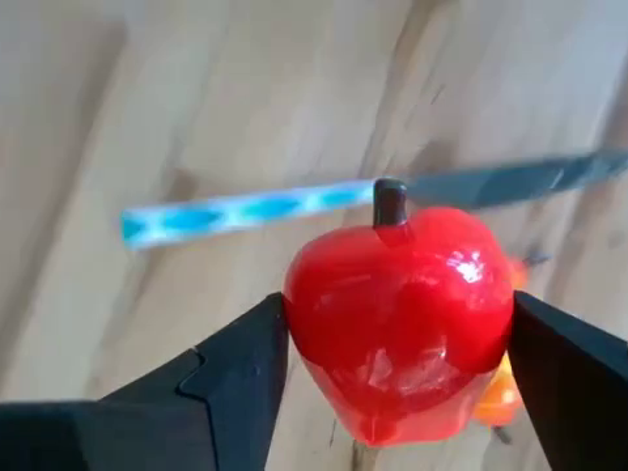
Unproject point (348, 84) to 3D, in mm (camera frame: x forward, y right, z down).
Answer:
(191, 16, -68)

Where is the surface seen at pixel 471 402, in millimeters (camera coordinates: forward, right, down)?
(93, 36, 38)

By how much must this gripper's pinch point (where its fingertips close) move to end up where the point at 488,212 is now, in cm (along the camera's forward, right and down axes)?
(7.2, 5.4, -2.9)

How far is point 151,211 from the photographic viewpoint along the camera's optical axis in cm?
20.4

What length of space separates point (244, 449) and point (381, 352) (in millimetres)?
31

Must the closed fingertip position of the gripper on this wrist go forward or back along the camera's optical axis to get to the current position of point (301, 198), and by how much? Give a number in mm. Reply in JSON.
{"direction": "forward", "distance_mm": 86}

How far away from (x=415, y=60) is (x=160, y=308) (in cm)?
16.2

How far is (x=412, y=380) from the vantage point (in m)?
0.085

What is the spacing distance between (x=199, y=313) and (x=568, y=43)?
20.5 cm

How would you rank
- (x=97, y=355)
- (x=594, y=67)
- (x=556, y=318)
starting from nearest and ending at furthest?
(x=556, y=318)
(x=594, y=67)
(x=97, y=355)

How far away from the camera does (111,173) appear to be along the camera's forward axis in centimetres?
20.9

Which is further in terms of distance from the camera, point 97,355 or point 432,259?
point 97,355

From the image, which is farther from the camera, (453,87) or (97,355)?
(97,355)

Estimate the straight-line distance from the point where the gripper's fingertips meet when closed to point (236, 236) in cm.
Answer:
10.9

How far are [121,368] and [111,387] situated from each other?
0.010m

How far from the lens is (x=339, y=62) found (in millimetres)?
192

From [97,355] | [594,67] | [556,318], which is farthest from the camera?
[97,355]

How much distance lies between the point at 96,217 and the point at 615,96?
242 millimetres

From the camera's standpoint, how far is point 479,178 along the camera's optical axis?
0.180m

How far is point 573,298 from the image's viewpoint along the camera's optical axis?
0.172 m

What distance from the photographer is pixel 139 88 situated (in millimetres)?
208

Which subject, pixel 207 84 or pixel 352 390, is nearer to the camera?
pixel 352 390

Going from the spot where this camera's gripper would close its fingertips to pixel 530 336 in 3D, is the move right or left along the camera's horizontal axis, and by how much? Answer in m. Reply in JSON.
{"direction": "right", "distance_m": 0.022}

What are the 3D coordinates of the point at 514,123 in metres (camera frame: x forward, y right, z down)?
(0.178, 0.089, -0.050)

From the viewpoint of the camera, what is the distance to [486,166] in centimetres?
18.0

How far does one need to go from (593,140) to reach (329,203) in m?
0.120

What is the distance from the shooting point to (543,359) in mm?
80
